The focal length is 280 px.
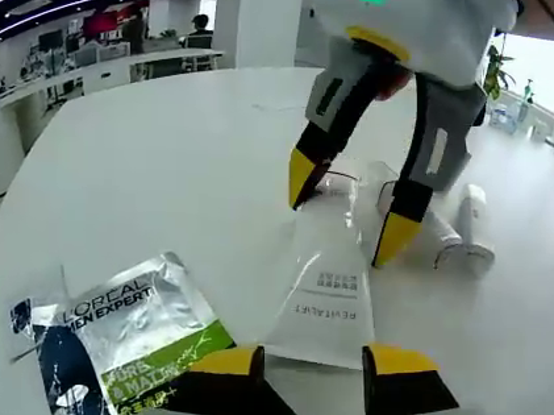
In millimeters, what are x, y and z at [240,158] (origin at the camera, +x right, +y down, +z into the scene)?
(-42, -54, 307)

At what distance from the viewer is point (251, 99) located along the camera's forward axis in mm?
542

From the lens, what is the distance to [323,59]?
2854mm

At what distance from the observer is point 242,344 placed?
0.132m

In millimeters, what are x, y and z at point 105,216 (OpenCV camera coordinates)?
(-153, 7, 213)

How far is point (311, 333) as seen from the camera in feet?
0.416

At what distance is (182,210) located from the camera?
226 millimetres

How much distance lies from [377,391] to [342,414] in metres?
0.052

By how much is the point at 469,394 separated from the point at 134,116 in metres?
0.576

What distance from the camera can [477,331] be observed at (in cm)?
13.2

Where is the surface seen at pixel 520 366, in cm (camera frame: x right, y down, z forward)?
(15.3, 10.2, 10.3)

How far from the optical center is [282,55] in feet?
8.219

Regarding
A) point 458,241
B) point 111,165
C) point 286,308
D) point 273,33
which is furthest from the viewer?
point 273,33

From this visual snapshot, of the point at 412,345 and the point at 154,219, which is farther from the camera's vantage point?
the point at 154,219

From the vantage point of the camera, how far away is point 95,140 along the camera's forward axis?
0.362m

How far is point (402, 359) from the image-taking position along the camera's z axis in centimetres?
8.2

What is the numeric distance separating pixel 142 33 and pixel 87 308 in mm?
3715

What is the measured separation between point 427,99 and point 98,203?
0.278 metres

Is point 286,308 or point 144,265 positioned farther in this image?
point 144,265

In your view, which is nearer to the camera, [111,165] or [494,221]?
[494,221]

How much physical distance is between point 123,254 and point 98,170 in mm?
165

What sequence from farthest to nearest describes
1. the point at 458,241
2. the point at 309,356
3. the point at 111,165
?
the point at 111,165 → the point at 458,241 → the point at 309,356

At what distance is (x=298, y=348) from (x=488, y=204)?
0.292m
